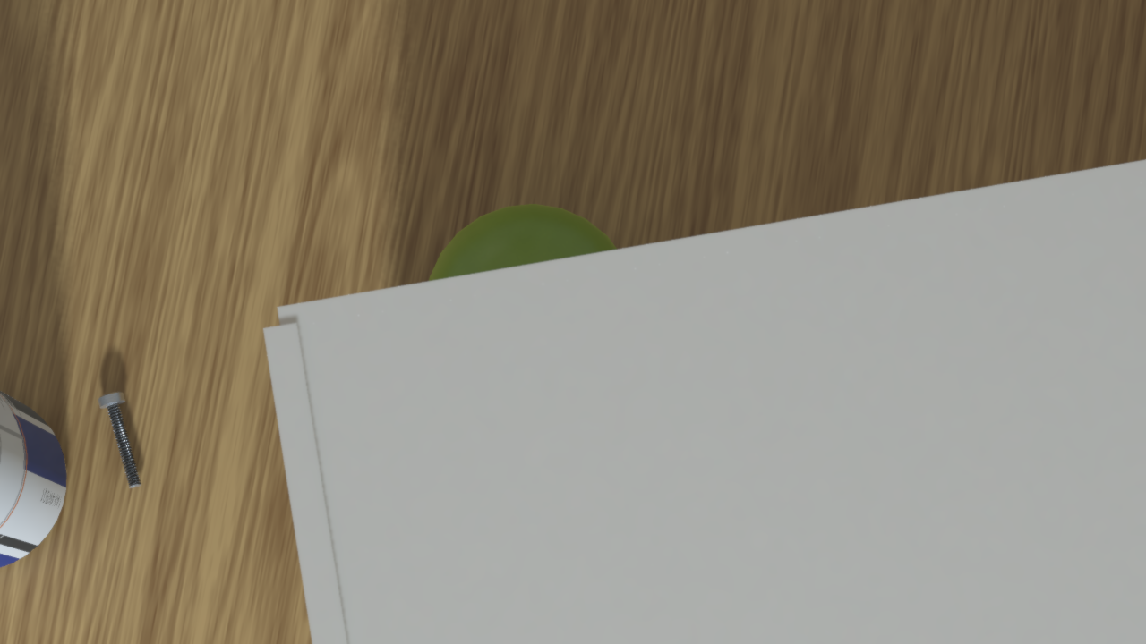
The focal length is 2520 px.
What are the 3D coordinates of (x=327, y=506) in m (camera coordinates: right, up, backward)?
(-0.043, -0.033, -0.445)

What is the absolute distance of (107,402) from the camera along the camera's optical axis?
0.743m

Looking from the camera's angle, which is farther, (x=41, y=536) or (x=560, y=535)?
(x=41, y=536)

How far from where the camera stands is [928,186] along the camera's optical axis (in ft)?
2.497

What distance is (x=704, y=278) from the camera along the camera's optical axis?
45.1cm

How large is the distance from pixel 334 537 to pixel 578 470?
4.5cm

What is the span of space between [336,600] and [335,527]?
0.042 feet

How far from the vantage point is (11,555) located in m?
0.726

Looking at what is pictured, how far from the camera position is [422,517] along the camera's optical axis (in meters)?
0.444

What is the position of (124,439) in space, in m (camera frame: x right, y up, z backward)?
(-0.133, -0.035, -0.744)

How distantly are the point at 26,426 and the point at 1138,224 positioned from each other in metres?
0.356

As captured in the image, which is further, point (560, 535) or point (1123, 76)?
point (1123, 76)

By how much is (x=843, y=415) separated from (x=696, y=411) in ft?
0.086

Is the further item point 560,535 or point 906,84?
point 906,84

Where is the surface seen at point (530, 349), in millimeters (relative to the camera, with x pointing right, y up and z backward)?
(-8, -5, -449)

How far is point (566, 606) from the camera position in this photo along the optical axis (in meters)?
0.442

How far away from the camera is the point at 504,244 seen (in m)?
0.705

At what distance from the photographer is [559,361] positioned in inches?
17.67

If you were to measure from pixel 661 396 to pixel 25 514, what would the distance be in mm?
307

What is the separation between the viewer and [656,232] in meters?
0.759

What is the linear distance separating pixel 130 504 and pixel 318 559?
0.315 meters
